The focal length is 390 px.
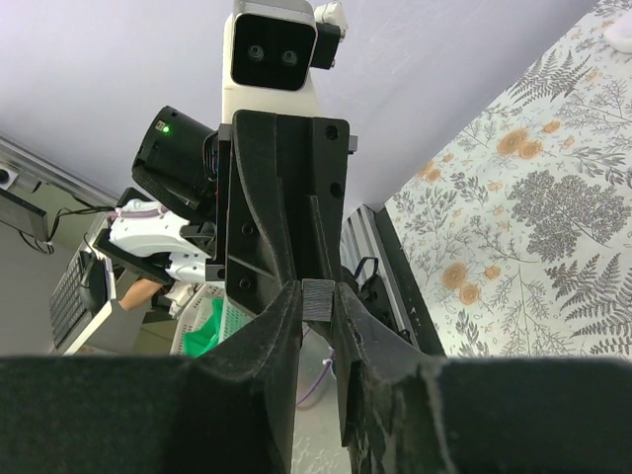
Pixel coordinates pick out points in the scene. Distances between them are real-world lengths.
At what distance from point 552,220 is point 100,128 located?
70.5 centimetres

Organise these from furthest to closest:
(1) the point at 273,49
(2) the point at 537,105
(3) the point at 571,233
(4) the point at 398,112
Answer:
1. (4) the point at 398,112
2. (2) the point at 537,105
3. (3) the point at 571,233
4. (1) the point at 273,49

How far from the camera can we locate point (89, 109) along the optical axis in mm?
638

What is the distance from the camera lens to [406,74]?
664 millimetres

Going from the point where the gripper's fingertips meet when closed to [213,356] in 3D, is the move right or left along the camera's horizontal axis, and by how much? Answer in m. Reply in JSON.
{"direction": "left", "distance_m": 0.020}

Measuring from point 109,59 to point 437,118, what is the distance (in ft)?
1.846

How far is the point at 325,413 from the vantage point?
581 mm

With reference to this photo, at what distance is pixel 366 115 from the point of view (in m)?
0.703

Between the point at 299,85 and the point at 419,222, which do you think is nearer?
the point at 299,85

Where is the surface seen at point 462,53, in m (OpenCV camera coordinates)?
(0.242, -0.318, 0.649)

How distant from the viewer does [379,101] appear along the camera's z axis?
2.261 ft

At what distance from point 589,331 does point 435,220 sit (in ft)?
0.938

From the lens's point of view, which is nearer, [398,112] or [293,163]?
[293,163]

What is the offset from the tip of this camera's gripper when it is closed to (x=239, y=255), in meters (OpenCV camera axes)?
(-0.041, -0.011, 0.052)

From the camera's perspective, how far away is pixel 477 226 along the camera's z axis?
53.4 cm

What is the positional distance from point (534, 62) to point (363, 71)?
0.273m

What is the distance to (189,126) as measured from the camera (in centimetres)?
28.4

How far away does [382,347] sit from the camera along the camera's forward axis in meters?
0.082

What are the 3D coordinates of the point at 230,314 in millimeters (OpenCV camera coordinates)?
(-167, 137, 725)

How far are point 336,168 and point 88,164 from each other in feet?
2.181

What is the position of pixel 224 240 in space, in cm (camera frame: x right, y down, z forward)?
(-5.4, -0.1, 22.0)

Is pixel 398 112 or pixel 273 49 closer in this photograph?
pixel 273 49

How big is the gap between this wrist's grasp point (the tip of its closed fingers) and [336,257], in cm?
2.9

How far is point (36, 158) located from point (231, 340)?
0.786 meters

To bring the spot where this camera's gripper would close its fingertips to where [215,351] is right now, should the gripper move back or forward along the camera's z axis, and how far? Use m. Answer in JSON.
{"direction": "back", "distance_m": 0.070}

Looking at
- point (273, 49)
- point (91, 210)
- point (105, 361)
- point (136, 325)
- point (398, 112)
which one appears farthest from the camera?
point (136, 325)

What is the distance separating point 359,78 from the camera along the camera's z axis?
0.663 m
